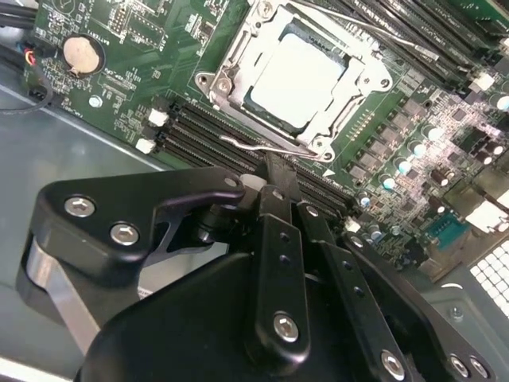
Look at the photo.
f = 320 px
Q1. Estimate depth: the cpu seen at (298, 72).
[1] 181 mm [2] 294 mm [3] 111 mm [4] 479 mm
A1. [1] 181 mm

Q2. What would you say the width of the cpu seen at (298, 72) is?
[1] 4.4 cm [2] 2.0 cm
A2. [1] 4.4 cm

